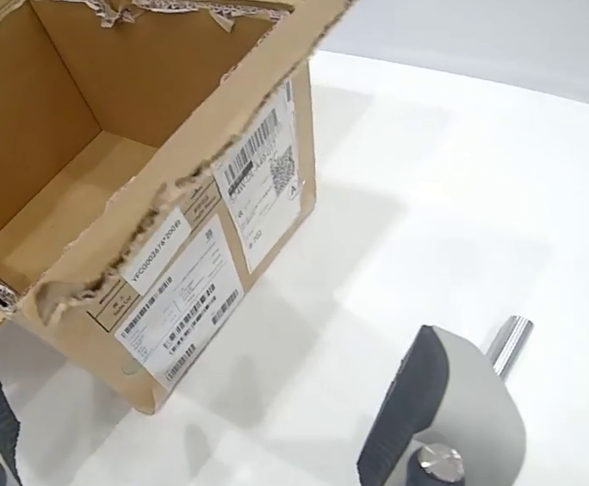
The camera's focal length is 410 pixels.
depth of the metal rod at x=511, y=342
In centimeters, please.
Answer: 29.3 cm
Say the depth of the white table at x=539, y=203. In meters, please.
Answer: 0.361 m
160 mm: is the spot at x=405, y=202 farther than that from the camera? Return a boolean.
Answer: True
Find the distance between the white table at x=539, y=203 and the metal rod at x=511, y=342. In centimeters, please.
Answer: 12.5 cm
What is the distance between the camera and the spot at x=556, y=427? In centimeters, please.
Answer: 25.9 cm
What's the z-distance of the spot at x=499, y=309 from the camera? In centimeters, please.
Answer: 31.0 cm
